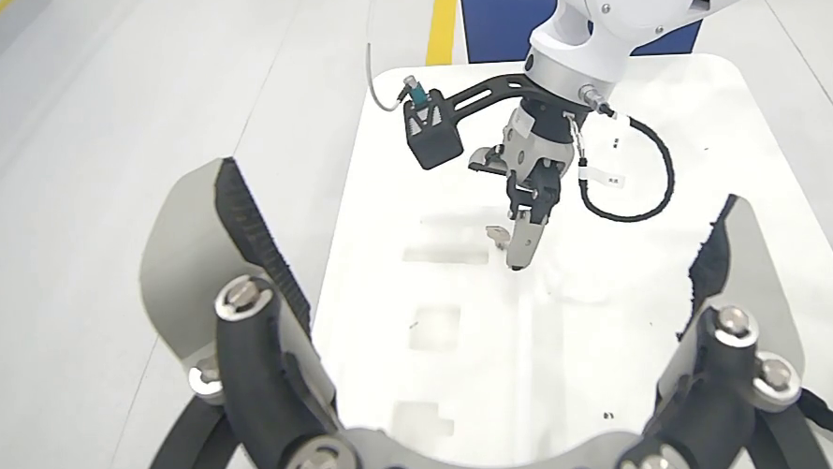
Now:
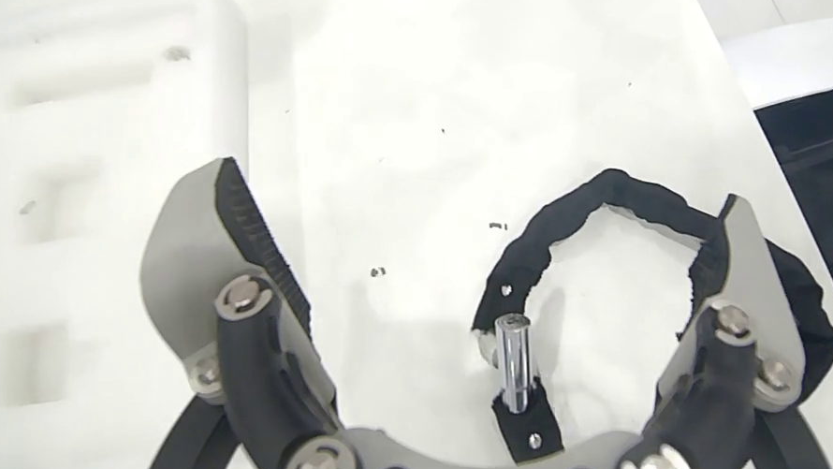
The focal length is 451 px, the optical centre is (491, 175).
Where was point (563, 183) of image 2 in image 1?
hidden
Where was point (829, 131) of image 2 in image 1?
out of view
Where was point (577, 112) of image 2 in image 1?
hidden
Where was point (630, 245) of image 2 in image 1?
hidden
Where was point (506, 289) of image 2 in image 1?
hidden
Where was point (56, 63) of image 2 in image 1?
[414, 243]
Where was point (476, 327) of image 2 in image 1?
hidden
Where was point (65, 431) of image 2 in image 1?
out of view
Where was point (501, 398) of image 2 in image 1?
out of view
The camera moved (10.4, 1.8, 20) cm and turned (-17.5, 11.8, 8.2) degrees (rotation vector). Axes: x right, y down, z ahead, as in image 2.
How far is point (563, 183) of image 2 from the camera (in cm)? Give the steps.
Same point in image 1: hidden, so can't triangulate
Depth ≈ 30.5 cm
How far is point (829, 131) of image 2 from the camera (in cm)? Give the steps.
Same point in image 1: out of view, so can't triangulate
Depth ≈ 64.9 cm
